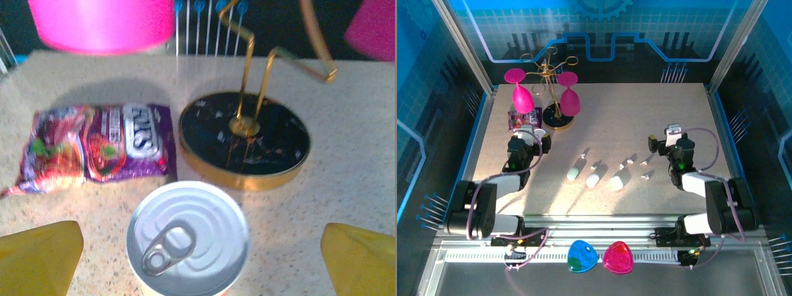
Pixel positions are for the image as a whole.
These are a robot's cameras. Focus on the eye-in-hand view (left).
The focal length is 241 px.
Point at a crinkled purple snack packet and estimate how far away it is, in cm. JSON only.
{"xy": [92, 144], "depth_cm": 23.0}
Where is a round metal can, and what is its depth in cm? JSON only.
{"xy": [189, 236], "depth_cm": 14.6}
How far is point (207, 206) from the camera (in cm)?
16.1
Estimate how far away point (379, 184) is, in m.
0.259
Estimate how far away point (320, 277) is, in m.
0.190
